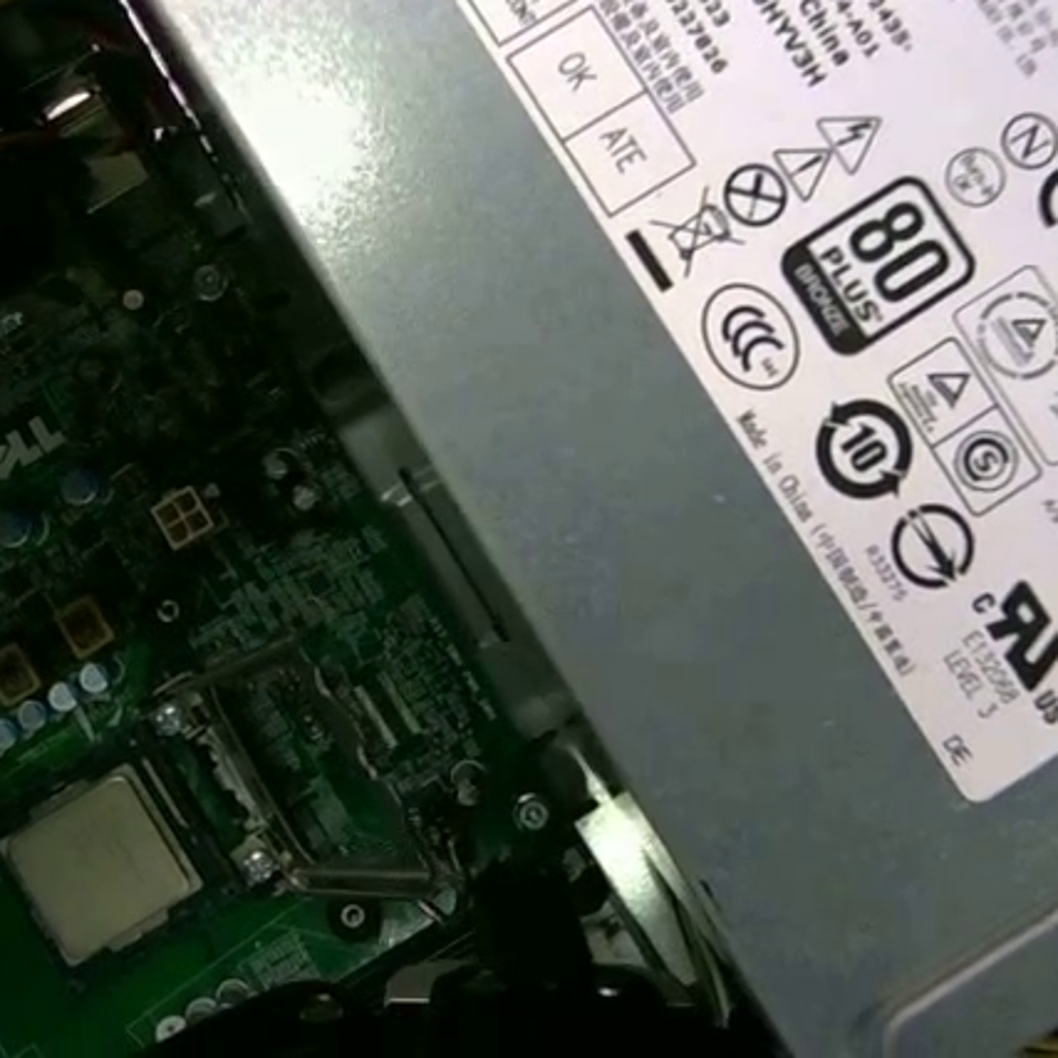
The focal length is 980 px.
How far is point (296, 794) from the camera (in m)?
0.208
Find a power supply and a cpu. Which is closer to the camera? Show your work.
Power supply: at (742, 367), depth ≈ 6.9 cm
Cpu: at (100, 863), depth ≈ 20.3 cm
Depths: 6.9 < 20.3
Answer: power supply
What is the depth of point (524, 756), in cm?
21.1
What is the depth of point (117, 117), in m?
0.182
